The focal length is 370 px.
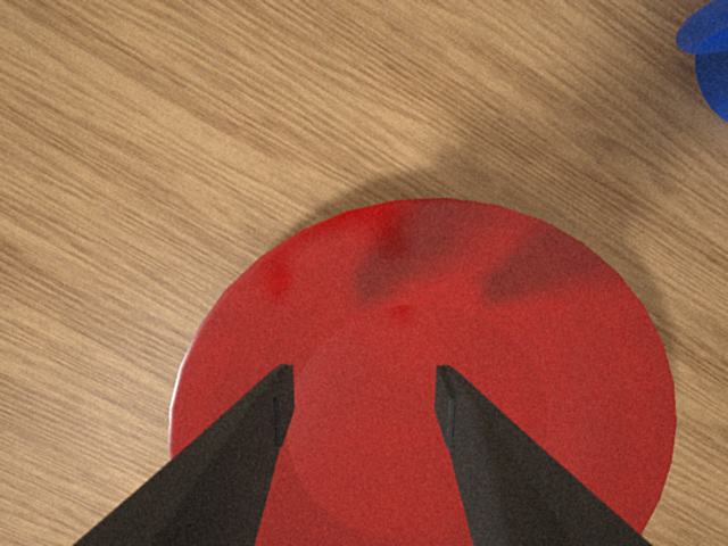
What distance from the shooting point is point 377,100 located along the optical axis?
0.547 ft

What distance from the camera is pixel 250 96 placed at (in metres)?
0.17

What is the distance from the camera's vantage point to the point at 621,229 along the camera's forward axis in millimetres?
180

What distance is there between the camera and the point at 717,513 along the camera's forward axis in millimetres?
211

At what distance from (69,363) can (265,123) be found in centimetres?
15.4

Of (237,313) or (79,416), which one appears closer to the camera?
(237,313)

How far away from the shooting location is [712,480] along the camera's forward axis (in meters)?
0.21

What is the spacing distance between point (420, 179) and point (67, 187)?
162 mm

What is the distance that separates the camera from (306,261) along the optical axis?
0.524 ft

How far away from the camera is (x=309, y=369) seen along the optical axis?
7.31 inches

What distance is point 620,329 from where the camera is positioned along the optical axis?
0.552ft

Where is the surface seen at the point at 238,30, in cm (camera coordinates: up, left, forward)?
(10.4, 5.4, 16.0)

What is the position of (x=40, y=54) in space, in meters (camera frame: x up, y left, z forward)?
(0.094, 0.139, 0.161)

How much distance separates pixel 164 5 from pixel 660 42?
0.708 ft

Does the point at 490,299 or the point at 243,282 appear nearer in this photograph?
the point at 243,282

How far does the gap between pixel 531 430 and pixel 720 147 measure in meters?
0.16

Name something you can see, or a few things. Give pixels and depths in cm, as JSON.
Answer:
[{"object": "plate", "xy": [385, 346], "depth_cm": 18.4}]
